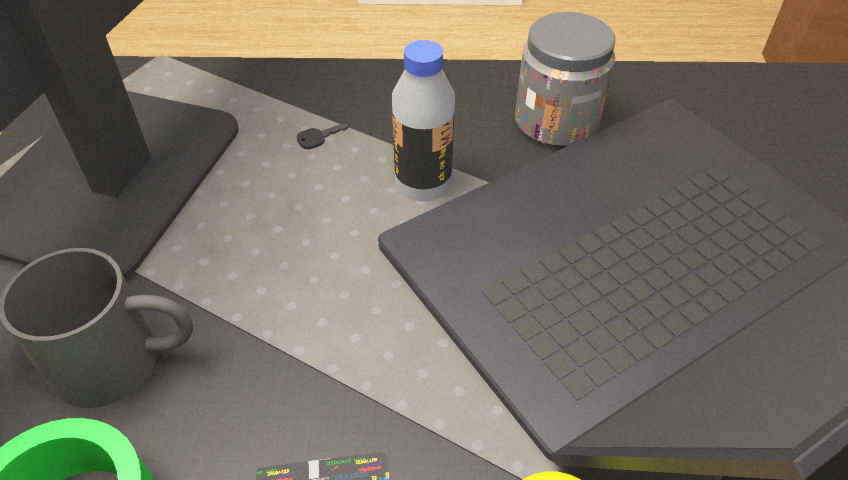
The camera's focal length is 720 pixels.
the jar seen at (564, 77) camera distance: 62.4 centimeters
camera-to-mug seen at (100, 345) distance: 46.2 centimeters
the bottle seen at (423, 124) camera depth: 56.9 centimeters
